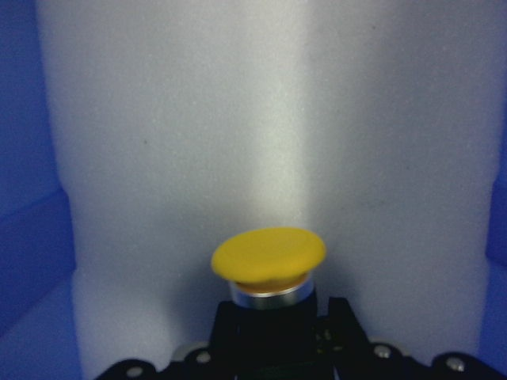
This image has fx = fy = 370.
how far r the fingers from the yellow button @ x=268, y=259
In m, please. 0.05 m.
